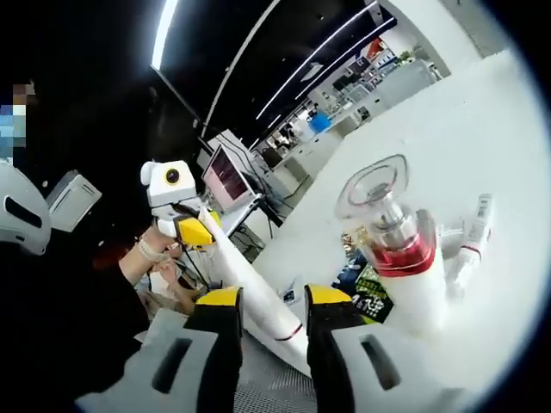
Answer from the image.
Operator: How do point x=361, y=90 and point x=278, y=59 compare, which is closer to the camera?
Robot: point x=361, y=90
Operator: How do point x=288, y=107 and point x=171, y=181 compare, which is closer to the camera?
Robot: point x=171, y=181
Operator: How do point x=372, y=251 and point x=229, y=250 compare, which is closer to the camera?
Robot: point x=372, y=251
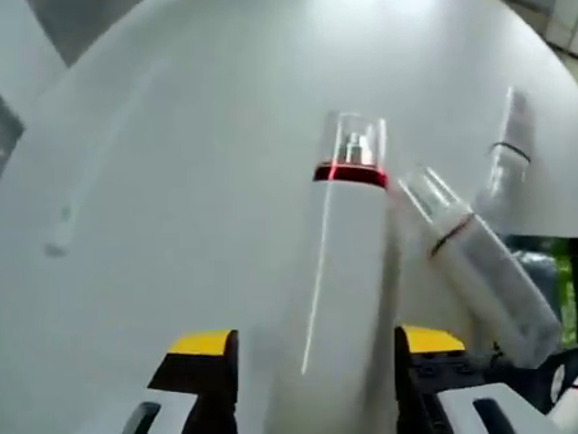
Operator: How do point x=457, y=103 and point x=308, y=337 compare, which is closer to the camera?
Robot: point x=308, y=337
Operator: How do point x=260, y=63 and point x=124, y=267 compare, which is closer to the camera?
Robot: point x=124, y=267
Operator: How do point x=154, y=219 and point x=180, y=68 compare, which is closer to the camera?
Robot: point x=154, y=219
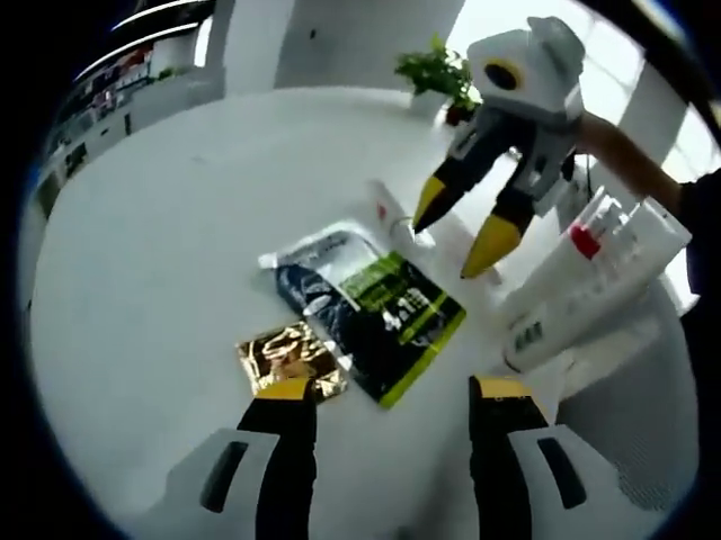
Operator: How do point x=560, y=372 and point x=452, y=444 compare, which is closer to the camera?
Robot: point x=452, y=444
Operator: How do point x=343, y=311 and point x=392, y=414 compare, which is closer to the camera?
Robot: point x=392, y=414
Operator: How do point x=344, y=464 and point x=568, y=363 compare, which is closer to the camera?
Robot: point x=344, y=464
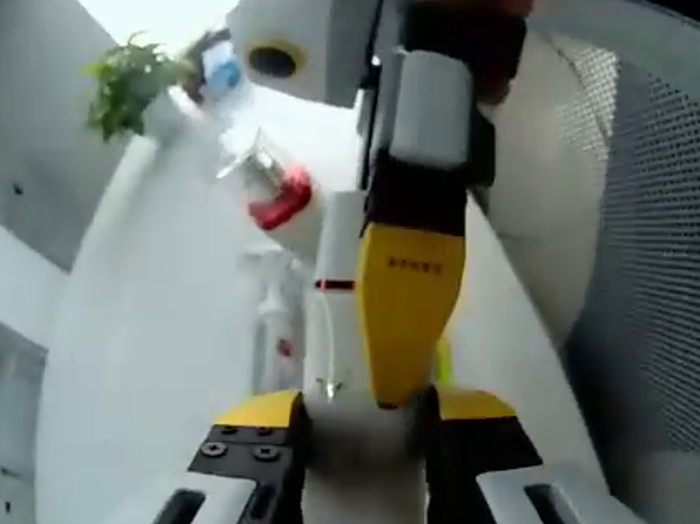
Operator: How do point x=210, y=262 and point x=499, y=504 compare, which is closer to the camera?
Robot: point x=499, y=504
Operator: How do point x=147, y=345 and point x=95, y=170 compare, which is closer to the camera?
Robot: point x=147, y=345
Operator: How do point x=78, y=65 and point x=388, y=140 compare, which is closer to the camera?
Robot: point x=388, y=140
